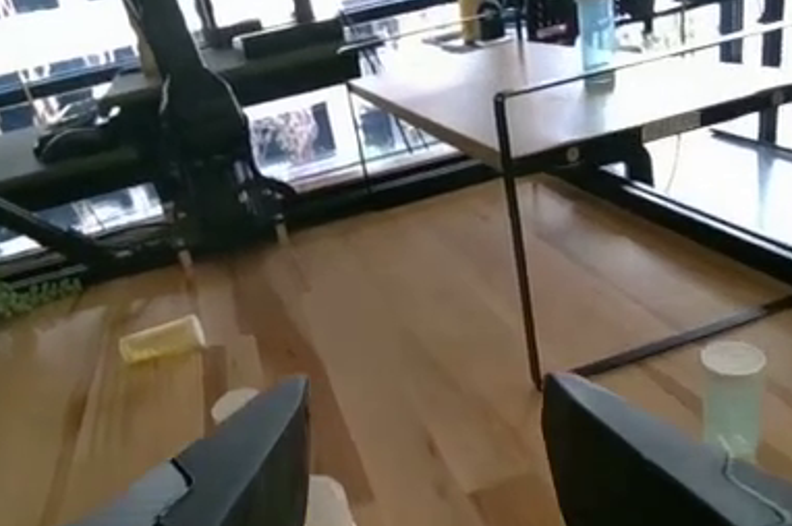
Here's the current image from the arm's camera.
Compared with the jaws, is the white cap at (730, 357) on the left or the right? Right
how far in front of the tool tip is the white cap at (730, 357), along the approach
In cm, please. About 18 cm
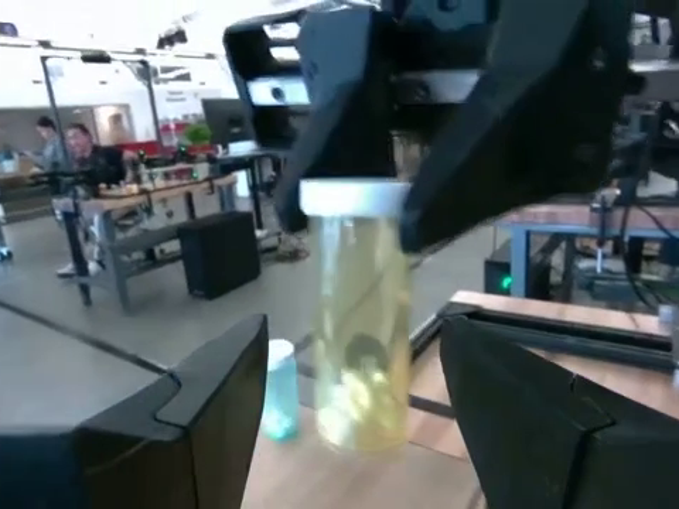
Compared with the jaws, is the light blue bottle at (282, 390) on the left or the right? Left
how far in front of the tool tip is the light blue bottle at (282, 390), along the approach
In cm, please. About 15 cm
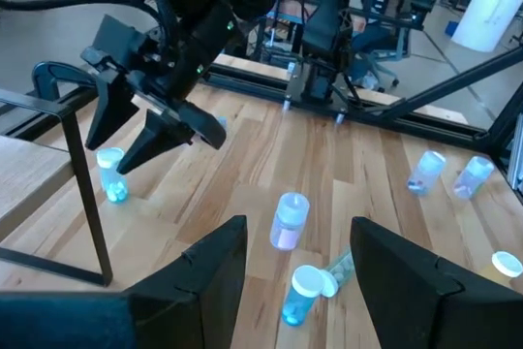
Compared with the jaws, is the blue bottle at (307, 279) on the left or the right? Right
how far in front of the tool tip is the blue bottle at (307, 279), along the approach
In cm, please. About 12 cm
